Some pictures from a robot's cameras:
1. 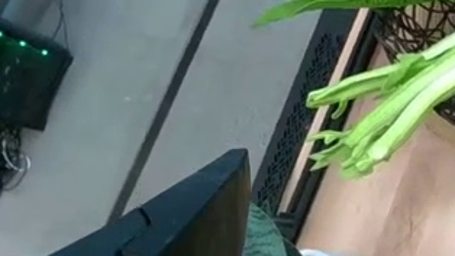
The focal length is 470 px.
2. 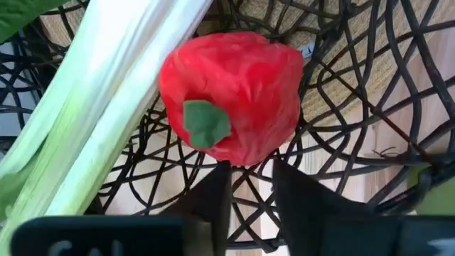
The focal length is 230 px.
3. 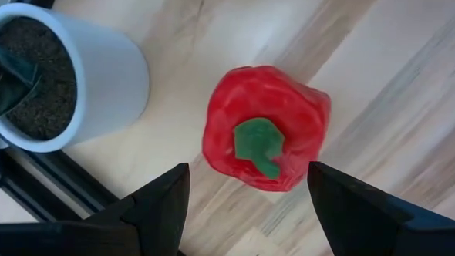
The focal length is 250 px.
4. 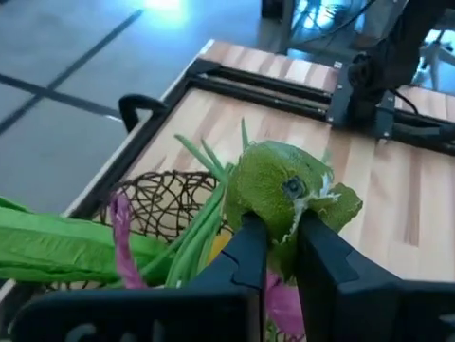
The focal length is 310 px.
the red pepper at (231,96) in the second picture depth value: 0.11 meters
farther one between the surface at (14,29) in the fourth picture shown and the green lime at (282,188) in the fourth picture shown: the surface at (14,29) in the fourth picture shown
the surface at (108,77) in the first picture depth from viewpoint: 2.37 meters
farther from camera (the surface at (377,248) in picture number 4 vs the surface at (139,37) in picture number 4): the surface at (139,37) in picture number 4
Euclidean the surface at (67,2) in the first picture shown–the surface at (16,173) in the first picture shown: 0.97 meters
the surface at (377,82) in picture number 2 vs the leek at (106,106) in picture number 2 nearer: the leek at (106,106) in picture number 2
